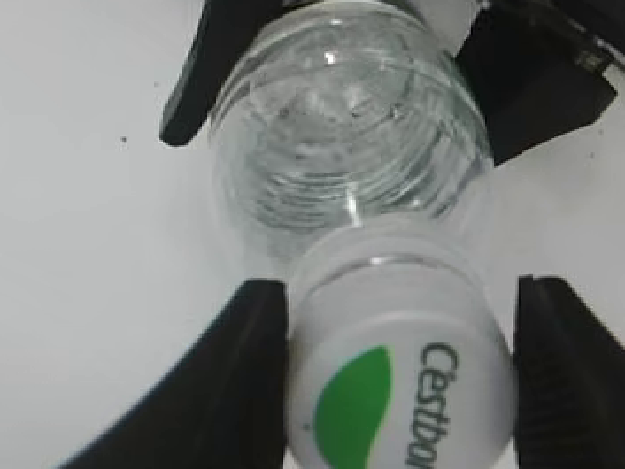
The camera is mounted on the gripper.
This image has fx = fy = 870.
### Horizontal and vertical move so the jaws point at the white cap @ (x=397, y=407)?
The move is 0.001 m left and 0.004 m down.

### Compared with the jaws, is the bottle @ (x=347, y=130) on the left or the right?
Confirmed: left.

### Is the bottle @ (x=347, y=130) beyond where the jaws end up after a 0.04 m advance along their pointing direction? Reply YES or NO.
YES.

